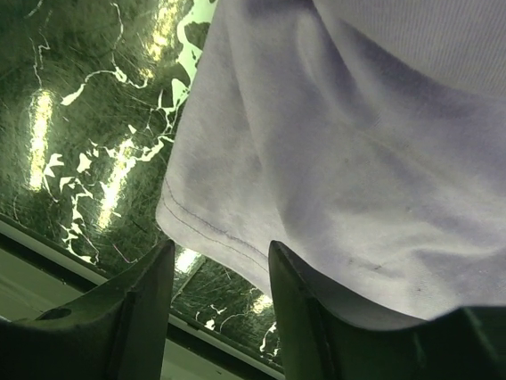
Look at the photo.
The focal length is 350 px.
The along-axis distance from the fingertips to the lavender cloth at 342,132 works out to 2.7 centimetres.
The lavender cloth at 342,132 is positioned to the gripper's right.
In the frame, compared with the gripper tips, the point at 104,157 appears higher.
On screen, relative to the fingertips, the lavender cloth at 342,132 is higher.
